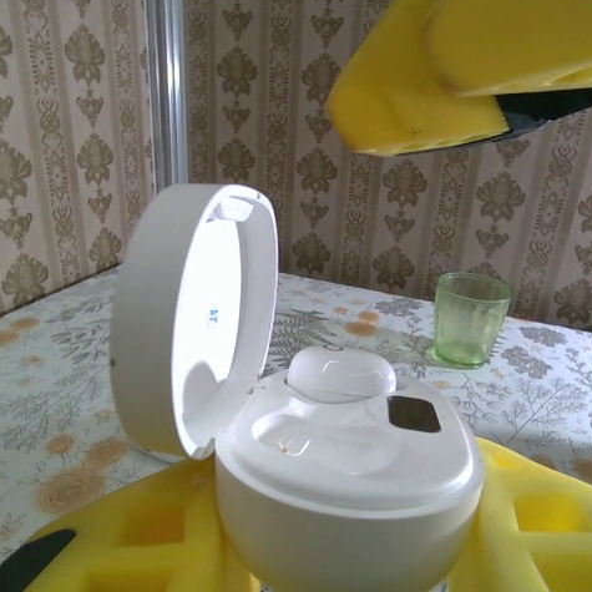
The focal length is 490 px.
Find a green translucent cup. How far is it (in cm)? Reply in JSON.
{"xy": [472, 302], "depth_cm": 50.7}
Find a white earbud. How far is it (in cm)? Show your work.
Position in the image: (329, 374)
Edges: (288, 374), (394, 374)
Span in the image = 394 − 288 = 106 px
Real span ≈ 2.0 cm
Distance = focal length × real span ÷ span in the image = 490 × 2.0 ÷ 106 = 9.2 cm
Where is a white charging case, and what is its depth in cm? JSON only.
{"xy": [348, 489], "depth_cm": 5.7}
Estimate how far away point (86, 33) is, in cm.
63.0
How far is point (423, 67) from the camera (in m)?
0.14
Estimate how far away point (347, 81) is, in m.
0.14
